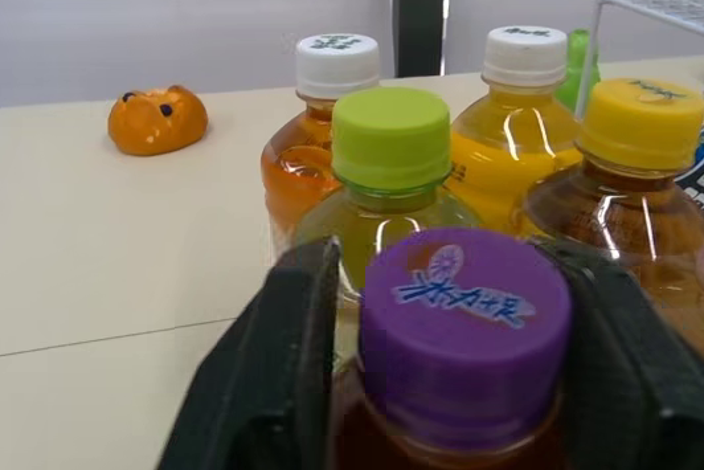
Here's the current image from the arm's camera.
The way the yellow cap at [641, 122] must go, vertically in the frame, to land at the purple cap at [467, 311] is down.
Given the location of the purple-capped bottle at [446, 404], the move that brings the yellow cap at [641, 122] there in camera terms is 5.1 cm left, 4.4 cm down and 5.2 cm back.
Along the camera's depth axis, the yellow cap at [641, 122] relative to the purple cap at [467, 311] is farther.
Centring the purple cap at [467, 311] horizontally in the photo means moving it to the left.
